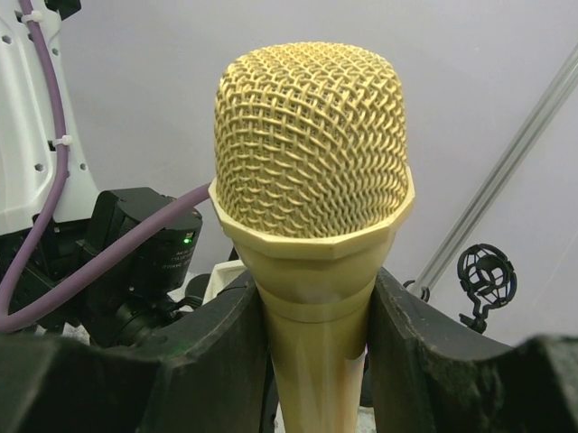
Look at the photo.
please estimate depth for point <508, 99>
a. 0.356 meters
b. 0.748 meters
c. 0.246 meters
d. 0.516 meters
b.
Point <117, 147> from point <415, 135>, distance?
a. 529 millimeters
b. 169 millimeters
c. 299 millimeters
a.
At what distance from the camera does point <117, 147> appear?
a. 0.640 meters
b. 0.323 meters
a.
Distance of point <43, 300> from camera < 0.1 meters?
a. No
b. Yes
a.
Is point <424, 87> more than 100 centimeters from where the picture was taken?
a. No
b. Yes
a.
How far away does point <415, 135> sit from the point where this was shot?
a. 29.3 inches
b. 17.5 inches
a.
